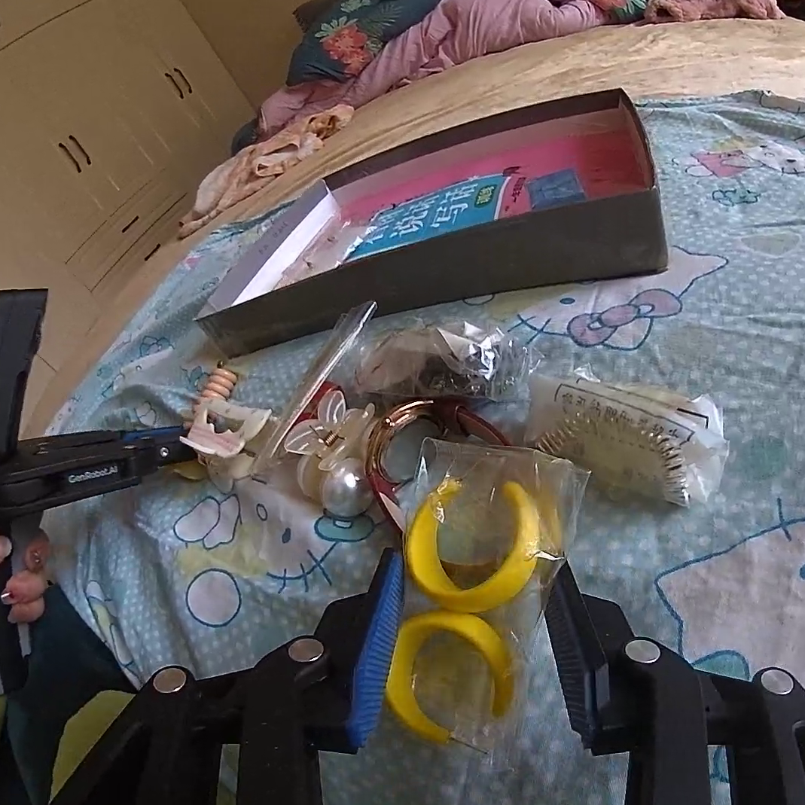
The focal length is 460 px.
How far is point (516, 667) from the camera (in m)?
0.104
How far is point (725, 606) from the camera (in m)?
0.106
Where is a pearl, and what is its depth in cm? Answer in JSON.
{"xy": [334, 458], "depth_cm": 17.0}
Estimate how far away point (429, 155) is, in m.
0.359
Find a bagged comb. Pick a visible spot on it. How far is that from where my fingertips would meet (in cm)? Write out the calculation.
Where the fingertips would meet: pixel (476, 575), depth: about 12.9 cm
Bagged comb: pixel (635, 436), depth: about 13.0 cm
Forward = object depth - fingertip depth = 13.0 - 12.9 = 0.1 cm
Right of the fingertips: about 4.7 cm
Down from the fingertips: about -4.0 cm
Straight-line distance = sqrt(forward^2 + right^2 + down^2) = sqrt(0.1^2 + 4.7^2 + (-4.0)^2) = 6.2 cm
